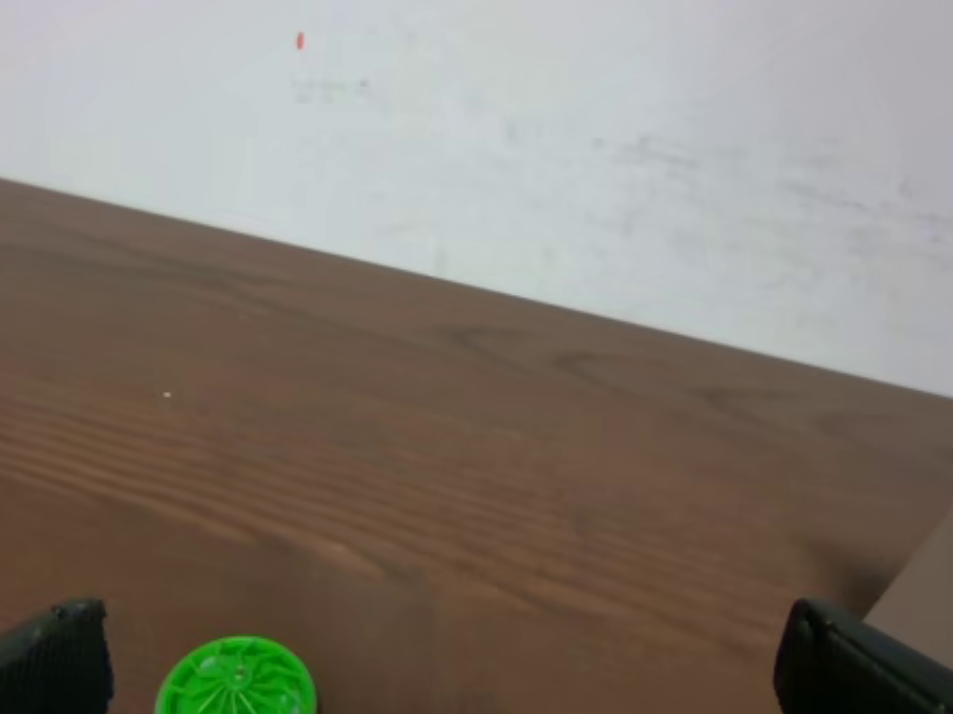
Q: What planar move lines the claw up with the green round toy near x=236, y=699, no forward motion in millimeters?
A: left by 65, down by 121
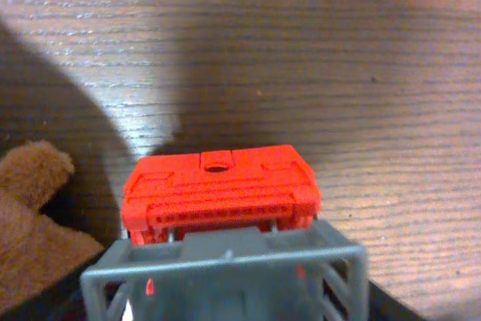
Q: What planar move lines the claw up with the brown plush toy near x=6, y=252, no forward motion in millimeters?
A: left by 58, up by 15
